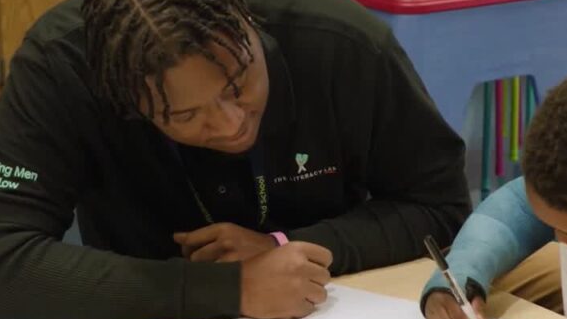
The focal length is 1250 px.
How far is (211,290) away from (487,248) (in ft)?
1.13

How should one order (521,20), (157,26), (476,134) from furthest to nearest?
(476,134), (521,20), (157,26)

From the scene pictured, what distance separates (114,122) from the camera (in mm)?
1667

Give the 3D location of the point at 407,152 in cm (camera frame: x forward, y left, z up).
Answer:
(174, -17, 1)

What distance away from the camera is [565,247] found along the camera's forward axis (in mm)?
1505

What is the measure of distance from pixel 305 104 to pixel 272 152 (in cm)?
8

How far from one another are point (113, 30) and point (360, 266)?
45 cm

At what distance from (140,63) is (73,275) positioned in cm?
27

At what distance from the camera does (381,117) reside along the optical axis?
1.73 metres

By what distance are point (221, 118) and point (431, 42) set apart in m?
1.25

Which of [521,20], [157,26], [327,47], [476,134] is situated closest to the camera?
[157,26]

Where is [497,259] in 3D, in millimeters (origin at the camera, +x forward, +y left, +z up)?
(1539, -266, -124)

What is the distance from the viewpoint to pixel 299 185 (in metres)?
1.74

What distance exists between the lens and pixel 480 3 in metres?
2.68

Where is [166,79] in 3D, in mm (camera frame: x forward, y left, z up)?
(1457, 135, 92)

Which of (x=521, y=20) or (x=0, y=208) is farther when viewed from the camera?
(x=521, y=20)

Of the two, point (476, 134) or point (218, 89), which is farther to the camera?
point (476, 134)

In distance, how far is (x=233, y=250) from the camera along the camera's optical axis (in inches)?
63.6

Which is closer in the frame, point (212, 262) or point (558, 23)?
point (212, 262)

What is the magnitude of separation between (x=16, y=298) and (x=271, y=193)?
1.26 ft

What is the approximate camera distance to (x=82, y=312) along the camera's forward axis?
4.94 feet

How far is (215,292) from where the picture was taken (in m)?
1.49

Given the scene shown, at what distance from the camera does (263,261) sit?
59.6 inches
